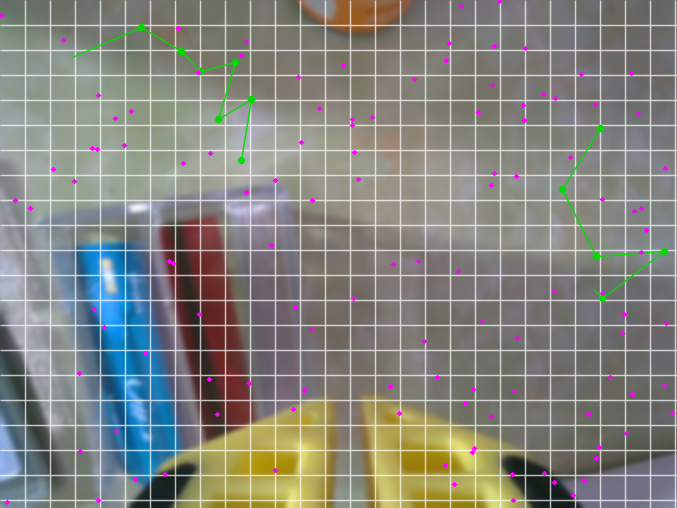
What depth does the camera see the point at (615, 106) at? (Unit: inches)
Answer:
6.8 inches
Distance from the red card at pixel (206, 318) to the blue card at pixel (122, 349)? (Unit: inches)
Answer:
1.5 inches
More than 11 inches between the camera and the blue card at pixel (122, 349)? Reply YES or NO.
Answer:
NO
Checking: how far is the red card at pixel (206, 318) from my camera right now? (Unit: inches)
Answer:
4.5 inches
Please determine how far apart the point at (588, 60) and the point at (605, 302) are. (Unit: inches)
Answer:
4.1 inches
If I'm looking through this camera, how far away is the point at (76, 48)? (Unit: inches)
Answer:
5.7 inches
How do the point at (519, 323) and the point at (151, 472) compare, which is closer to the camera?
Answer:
the point at (151, 472)
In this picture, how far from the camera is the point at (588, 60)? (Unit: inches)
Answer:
6.6 inches
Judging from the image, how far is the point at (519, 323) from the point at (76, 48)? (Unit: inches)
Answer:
8.0 inches
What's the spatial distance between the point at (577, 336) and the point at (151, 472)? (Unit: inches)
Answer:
7.0 inches
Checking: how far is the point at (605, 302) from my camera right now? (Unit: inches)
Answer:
7.2 inches
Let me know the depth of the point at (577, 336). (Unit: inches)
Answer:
7.2 inches
